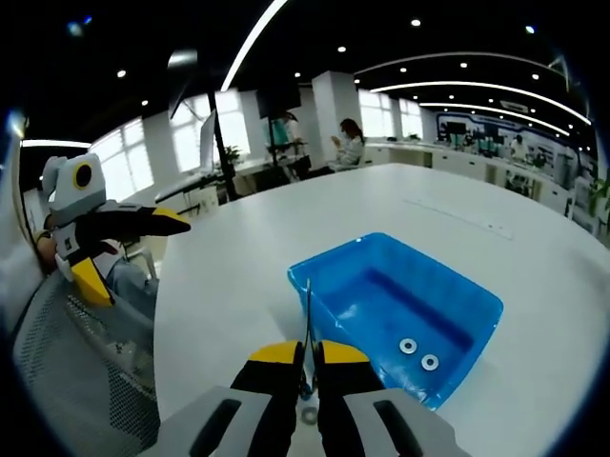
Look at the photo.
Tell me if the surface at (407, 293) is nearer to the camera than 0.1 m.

no

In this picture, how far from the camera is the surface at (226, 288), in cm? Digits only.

25.6

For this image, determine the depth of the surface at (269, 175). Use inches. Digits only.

93.0

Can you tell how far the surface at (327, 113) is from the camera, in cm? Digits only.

344.4

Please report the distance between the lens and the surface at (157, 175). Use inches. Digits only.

121.0

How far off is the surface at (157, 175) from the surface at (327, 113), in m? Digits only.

3.681

